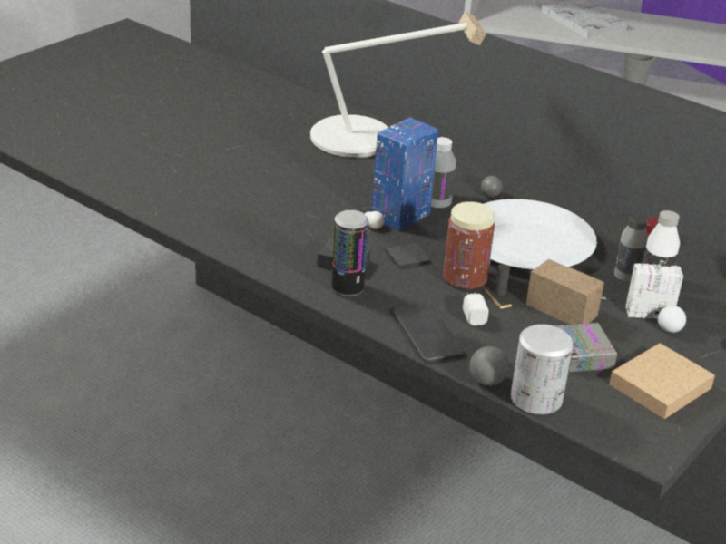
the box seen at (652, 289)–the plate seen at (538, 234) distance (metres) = 0.29
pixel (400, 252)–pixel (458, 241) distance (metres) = 0.15
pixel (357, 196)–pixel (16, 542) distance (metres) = 1.11
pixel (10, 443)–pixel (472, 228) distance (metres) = 1.49
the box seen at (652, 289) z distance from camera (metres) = 1.93
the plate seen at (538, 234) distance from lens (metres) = 2.16
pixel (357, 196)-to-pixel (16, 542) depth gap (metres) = 0.41
